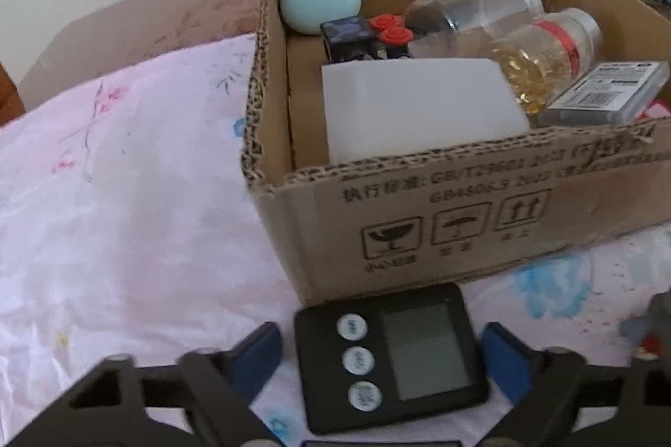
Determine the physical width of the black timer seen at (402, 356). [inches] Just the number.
2.7
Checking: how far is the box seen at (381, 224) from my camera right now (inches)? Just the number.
5.0
